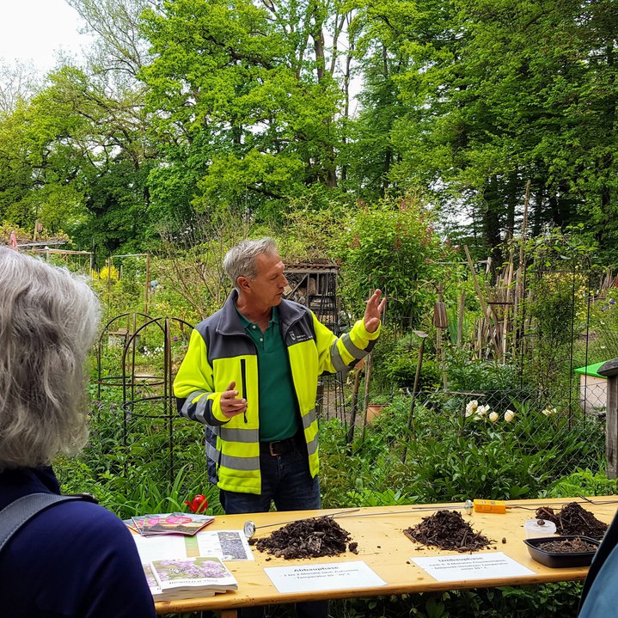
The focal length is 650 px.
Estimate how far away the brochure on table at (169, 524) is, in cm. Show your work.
Opposite edges: (125, 522), (213, 520)
True size ≈ 36.9 cm
Apparent size = √((213 - 125)² + (522 - 520)²) = 88 px
Depth = focal length × true size / apparent size = 650 × 36.9 / 88 = 272.6 cm
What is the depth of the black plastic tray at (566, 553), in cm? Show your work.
Opposite edges: (525, 544), (599, 542)
True size ≈ 27.0 cm
Apparent size = √((599 - 525)² + (544 - 542)²) = 74 px
Depth = focal length × true size / apparent size = 650 × 27.0 / 74 = 237.2 cm
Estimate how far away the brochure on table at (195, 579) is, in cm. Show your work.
Opposite edges: (148, 584), (233, 575)
True size ≈ 28.2 cm
Apparent size = √((233 - 148)² + (584 - 575)²) = 85 px
Depth = focal length × true size / apparent size = 650 × 28.2 / 85 = 215.6 cm
